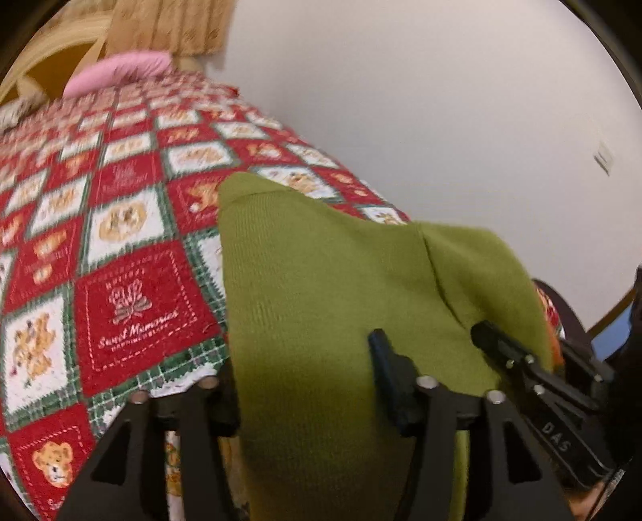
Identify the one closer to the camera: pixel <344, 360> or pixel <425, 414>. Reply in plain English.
It looks like pixel <425, 414> is nearer.
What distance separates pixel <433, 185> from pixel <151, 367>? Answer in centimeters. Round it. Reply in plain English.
roughly 123 cm
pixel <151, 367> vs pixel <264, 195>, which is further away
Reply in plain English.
It's pixel <264, 195>.
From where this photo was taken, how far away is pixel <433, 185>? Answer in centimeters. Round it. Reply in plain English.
Close to 103 cm.
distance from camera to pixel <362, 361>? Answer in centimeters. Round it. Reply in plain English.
It's 10 cm away.
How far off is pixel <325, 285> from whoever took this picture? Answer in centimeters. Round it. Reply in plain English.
Close to 12 cm.
